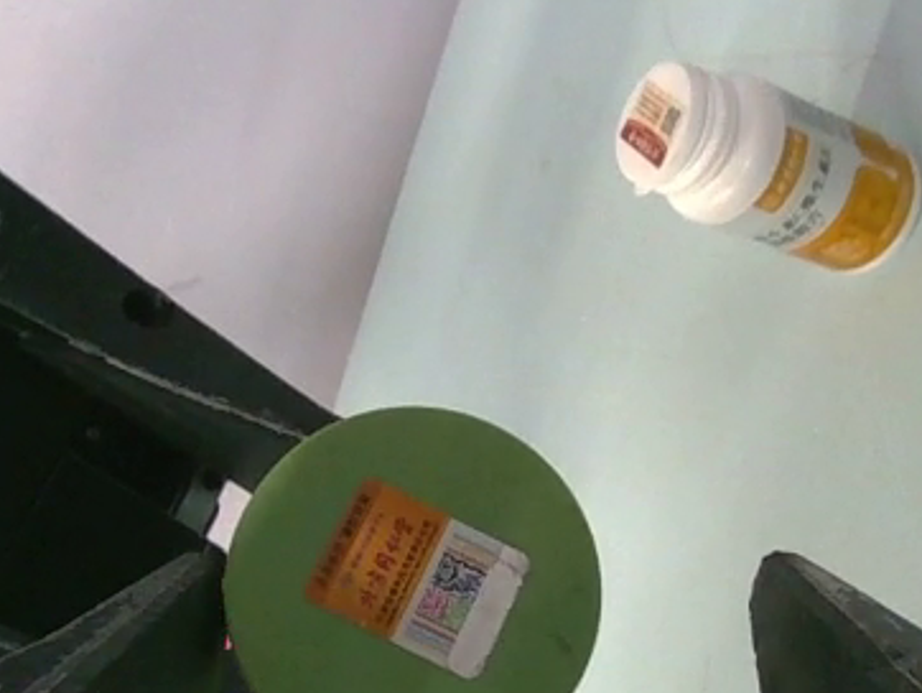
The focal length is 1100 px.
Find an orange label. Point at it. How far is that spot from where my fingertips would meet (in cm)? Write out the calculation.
Where the fingertips would meet: pixel (489, 576), depth ≈ 14.9 cm
Orange label: pixel (375, 561), depth ≈ 14.0 cm
Ahead = object depth − fingertip depth = 14.0 − 14.9 = -0.9 cm
Right of the fingertips ≈ -1.4 cm
Down from the fingertips ≈ -0.3 cm
Straight-line distance = √(ahead² + right² + down²) = √((-0.9)² + (-1.4)² + (-0.3)²) = 1.7 cm
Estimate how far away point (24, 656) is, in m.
0.10
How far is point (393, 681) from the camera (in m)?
0.14
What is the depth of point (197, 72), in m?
0.71
